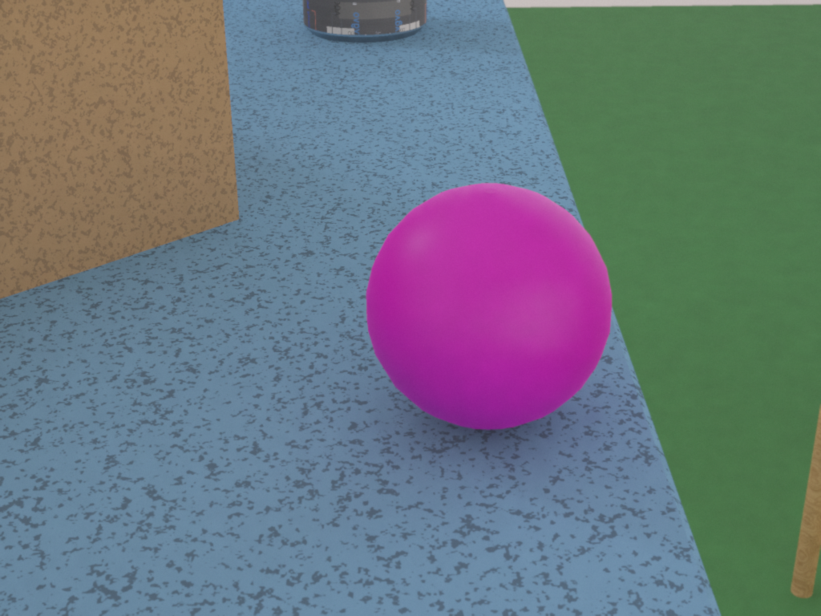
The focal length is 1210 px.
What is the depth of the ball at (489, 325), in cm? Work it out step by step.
Real span ≈ 5.5 cm
Endpoints: (489, 183), (489, 429)
Apparent span = 429 - 183 = 246 px
Depth = focal length × real span / apparent span = 1210 × 5.5 / 246 = 27.1 cm
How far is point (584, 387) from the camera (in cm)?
30.4
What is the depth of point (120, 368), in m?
0.315
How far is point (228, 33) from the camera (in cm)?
64.9
